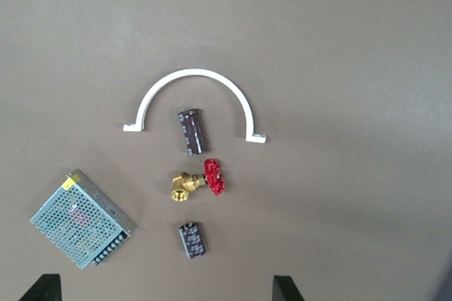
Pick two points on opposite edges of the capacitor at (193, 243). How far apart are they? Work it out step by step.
Real span ≈ 5.3 cm
Edge pixels: (187, 222), (197, 257)
Span in pixels = √((197 − 187)² + (257 − 222)²) = 36 px
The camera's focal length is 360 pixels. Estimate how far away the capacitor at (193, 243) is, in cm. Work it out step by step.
Distance from the camera = focal length × real span / span in pixels = 360 × 5.3 / 36 = 53.0 cm
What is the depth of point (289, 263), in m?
0.545
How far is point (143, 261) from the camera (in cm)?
57.4
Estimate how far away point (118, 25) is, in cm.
50.0
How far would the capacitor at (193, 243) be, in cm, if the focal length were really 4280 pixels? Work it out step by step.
Distance from the camera = focal length × real span / span in pixels = 4280 × 5.3 / 36 = 630.1 cm
